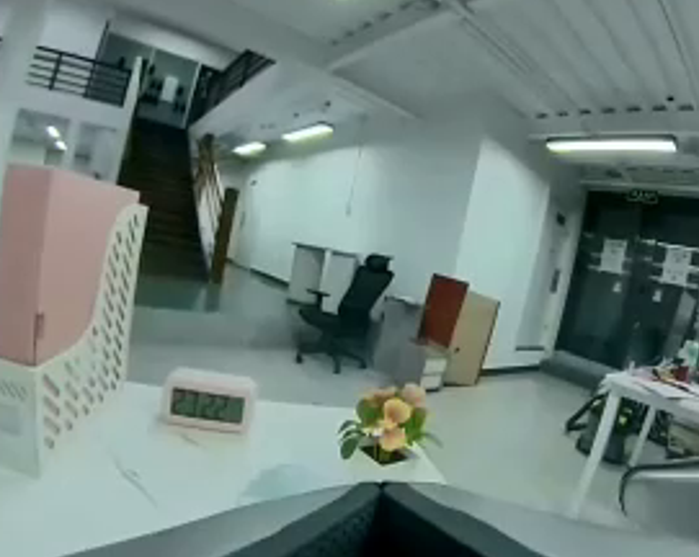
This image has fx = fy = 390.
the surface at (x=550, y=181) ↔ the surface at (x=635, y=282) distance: 1.7 metres
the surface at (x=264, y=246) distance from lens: 5.3 metres
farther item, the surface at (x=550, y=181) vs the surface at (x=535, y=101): the surface at (x=550, y=181)
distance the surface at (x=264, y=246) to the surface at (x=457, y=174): 2.9 metres
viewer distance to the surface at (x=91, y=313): 0.4 metres
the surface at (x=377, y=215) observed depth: 4.2 metres
